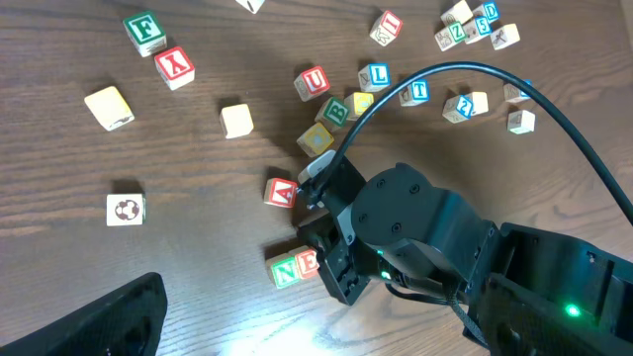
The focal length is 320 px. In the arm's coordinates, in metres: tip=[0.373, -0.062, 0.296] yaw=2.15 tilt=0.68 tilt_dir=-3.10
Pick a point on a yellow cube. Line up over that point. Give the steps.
Yellow cube: pixel (315, 139)
Going straight down, the gripper lands at: (217, 235)
Offset right in the picture: about 0.107 m
Offset up in the picture: about 0.116 m
Picture right, in the arm's axes = (cos(yaw), sin(yaw)) = (cos(2.15), sin(2.15)) = (-0.547, 0.837)
Picture up, in the arm's axes = (-sin(yaw), cos(yaw)) = (-0.837, -0.547)
Move = offset right * picture right + offset up * picture up = 0.107 * (-0.547, 0.837) + 0.116 * (-0.837, -0.547) = (-0.156, 0.026) m
New position = tip + move = (0.373, -0.062) + (-0.156, 0.026) = (0.217, -0.036) m
Length of the move = sqrt((-0.156)^2 + 0.026^2) = 0.158 m
Lined up already (within 0.02 m)? 0.158 >= 0.02, so no
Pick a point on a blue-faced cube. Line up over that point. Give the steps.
Blue-faced cube: pixel (416, 93)
Going straight down, the gripper lands at: (217, 235)
Offset right in the picture: about 0.262 m
Offset up in the picture: about 0.199 m
Picture right, in the arm's axes = (cos(yaw), sin(yaw)) = (cos(2.15), sin(2.15)) = (-0.547, 0.837)
Picture up, in the arm's axes = (-sin(yaw), cos(yaw)) = (-0.837, -0.547)
Move = offset right * picture right + offset up * picture up = 0.262 * (-0.547, 0.837) + 0.199 * (-0.837, -0.547) = (-0.310, 0.110) m
New position = tip + move = (0.373, -0.062) + (-0.310, 0.110) = (0.063, 0.048) m
Length of the move = sqrt((-0.310)^2 + 0.110^2) = 0.329 m
Lined up already (within 0.02 m)? 0.329 >= 0.02, so no
